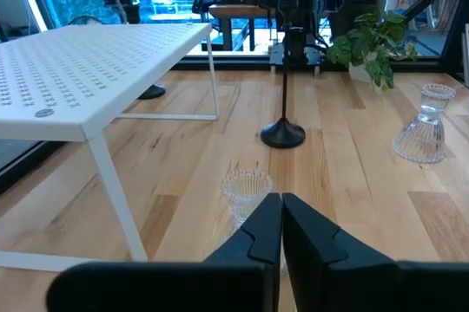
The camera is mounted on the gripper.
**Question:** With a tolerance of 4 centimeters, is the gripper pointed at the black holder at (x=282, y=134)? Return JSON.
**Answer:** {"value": false}

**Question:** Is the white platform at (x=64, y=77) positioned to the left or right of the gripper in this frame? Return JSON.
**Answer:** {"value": "left"}

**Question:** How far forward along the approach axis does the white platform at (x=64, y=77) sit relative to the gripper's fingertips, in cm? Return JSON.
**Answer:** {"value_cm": 14.1}

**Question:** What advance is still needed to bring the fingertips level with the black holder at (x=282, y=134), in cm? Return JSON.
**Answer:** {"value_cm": 32.3}

